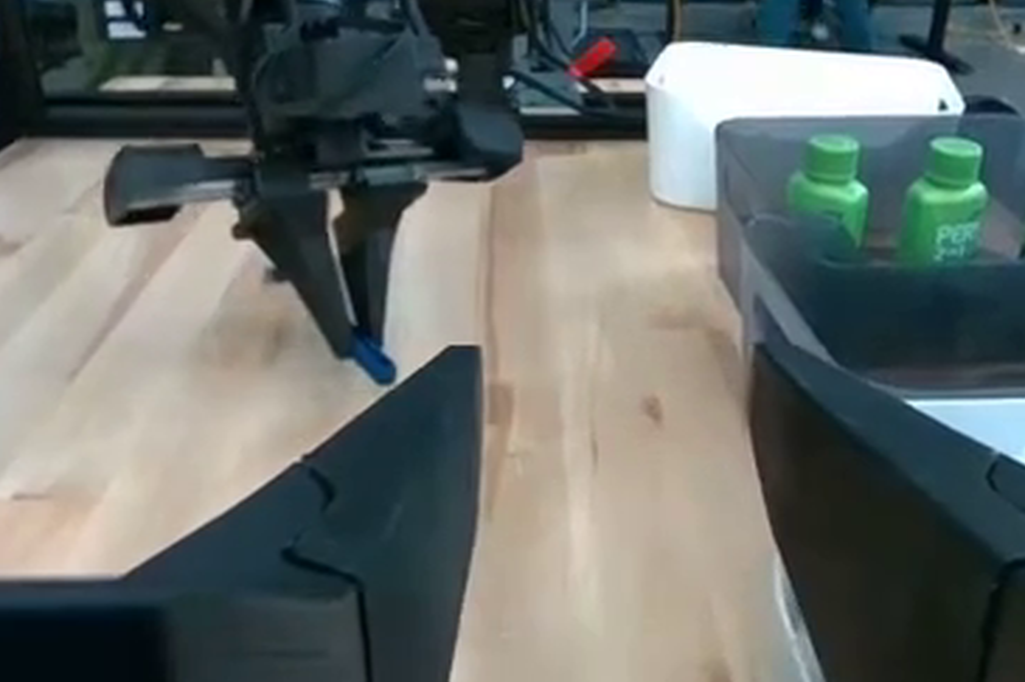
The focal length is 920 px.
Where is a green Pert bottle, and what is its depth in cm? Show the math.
Location: (829, 197)
Edge pixels: (802, 168), (866, 197)
Size in pixels = √((866 − 802)² + (197 − 168)²) = 70 px
Actual size ≈ 3.2 cm
Depth = focal length × actual size / size in pixels = 920 × 3.2 / 70 = 42.1 cm
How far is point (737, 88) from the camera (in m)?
0.607
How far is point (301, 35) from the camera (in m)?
0.372
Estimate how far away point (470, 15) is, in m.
0.662
